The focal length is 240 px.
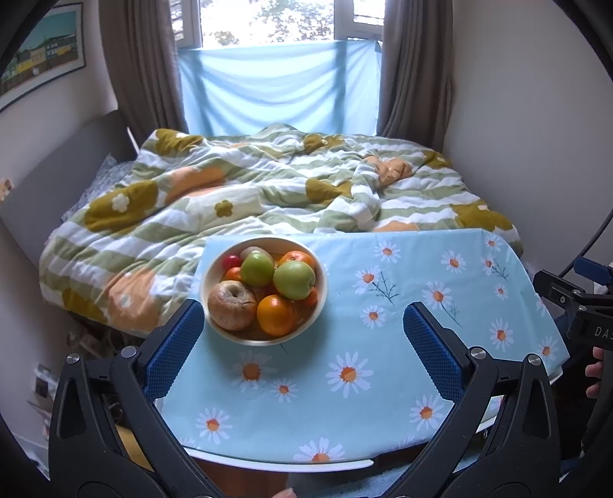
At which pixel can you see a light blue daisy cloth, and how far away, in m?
(402, 345), 0.302 m

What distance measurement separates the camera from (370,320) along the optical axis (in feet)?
1.105

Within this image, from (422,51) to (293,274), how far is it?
1.491 metres

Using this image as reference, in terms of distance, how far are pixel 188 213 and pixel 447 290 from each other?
0.790 metres

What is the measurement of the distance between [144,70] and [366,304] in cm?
159.0

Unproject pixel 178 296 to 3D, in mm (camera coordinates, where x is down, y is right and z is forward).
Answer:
(168, -342, 559)

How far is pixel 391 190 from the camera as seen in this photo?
918mm

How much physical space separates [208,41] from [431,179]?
1555 mm

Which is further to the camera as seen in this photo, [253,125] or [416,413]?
[253,125]

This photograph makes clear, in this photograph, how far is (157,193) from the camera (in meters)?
0.769

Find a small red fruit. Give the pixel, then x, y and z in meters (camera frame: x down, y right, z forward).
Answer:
(231, 261), at (0.045, -0.122, 0.380)

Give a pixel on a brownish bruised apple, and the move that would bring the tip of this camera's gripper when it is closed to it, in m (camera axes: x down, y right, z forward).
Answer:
(232, 305), offset (0.055, -0.092, 0.152)

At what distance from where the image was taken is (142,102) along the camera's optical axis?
102.9cm

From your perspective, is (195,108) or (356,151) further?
(195,108)

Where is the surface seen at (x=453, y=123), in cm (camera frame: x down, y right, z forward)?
(-67.5, 90.6, 111.8)

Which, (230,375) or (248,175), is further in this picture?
(248,175)

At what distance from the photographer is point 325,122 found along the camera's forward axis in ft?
4.842

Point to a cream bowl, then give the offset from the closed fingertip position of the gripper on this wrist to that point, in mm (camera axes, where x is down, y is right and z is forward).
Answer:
[321, 307], offset (67, 24, 189)

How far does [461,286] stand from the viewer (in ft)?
1.203

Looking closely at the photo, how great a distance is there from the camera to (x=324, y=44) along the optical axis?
110.9 cm

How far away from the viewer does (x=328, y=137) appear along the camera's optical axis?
49.94 inches
